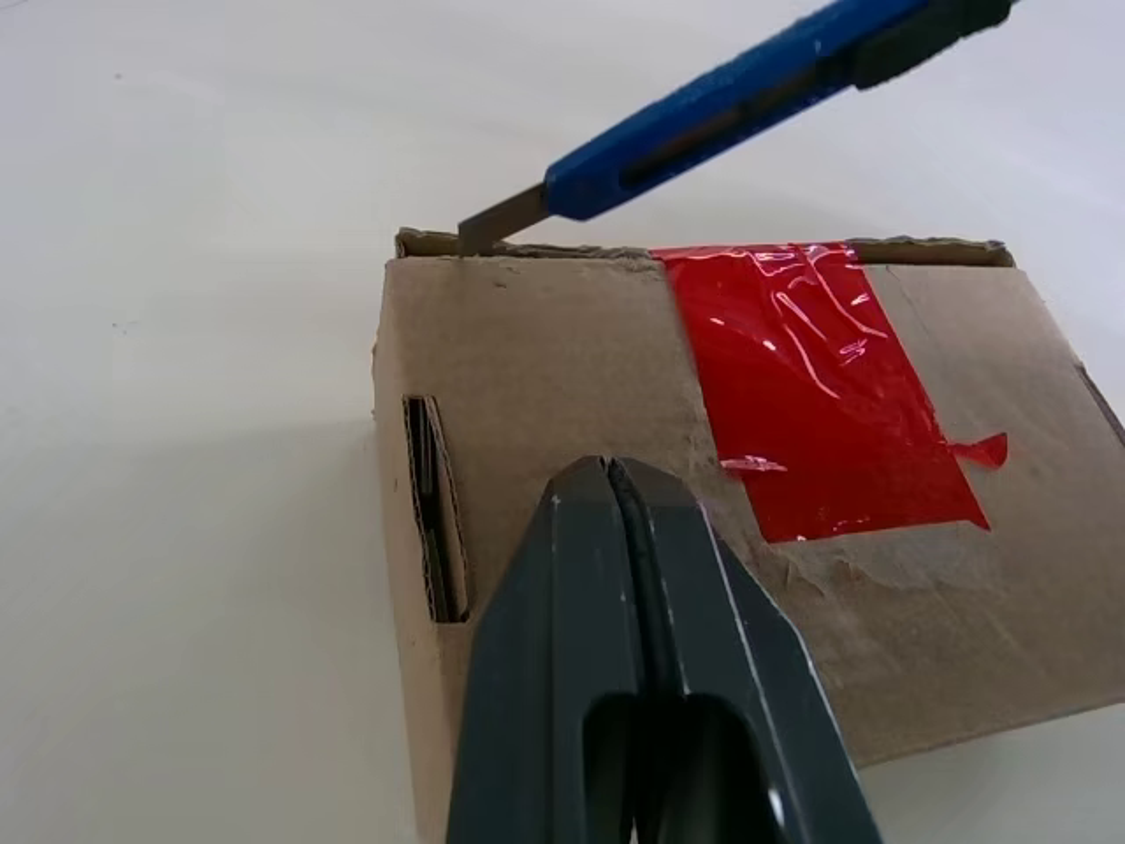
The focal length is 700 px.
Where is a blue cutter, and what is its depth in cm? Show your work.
Location: (737, 101)
Edge pixels: (713, 71), (745, 139)
Span in the image = √((745 − 713)² + (139 − 71)²) = 75 px
True span ≈ 1.1 cm
Depth = focal length × true span / span in the image = 700 × 1.1 / 75 = 10.3 cm
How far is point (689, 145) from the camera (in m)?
0.103
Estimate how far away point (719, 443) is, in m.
0.111
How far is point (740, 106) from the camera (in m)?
0.096
